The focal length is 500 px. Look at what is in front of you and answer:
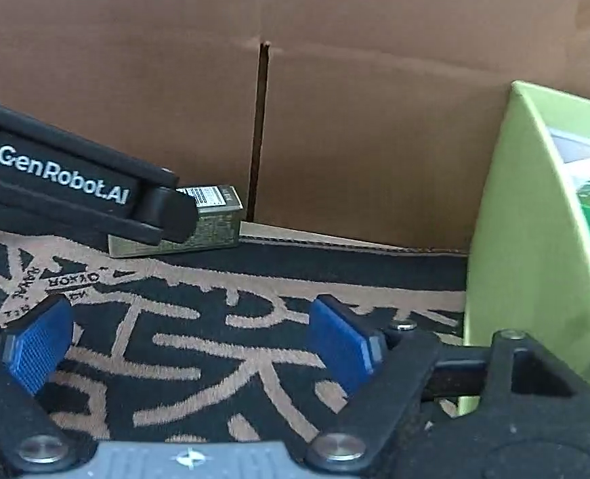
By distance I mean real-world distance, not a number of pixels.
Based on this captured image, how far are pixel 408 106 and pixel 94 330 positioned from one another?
16.3 cm

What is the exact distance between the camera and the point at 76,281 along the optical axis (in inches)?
7.85

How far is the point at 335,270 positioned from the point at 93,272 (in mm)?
110

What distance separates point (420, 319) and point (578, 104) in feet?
0.387

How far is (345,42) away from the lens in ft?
0.662

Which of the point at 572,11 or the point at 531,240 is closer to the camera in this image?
the point at 531,240

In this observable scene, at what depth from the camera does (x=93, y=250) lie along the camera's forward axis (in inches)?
8.60

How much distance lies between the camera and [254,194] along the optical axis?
0.253m

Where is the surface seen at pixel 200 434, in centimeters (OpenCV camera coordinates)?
(-2.8, 6.4, 15.4)

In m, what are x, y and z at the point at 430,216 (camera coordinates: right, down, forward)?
(0.069, -0.011, 0.251)

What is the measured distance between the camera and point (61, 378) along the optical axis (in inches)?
6.25

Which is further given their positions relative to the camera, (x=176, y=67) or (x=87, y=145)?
(x=176, y=67)

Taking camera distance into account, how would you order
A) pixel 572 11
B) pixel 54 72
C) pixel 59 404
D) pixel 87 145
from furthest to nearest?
pixel 54 72 → pixel 572 11 → pixel 59 404 → pixel 87 145

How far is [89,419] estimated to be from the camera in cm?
14.9

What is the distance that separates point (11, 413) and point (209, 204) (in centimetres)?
17.1

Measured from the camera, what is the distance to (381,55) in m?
0.204

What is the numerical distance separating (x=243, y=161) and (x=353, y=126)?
0.056 m

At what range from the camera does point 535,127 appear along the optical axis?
6.55 inches

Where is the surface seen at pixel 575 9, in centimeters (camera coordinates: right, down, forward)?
(13.0, -9.4, 18.2)

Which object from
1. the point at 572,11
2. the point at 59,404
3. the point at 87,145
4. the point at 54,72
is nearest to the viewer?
the point at 87,145

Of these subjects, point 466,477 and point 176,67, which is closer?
point 466,477

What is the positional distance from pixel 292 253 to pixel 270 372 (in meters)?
0.077

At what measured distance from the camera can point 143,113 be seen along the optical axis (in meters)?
0.229
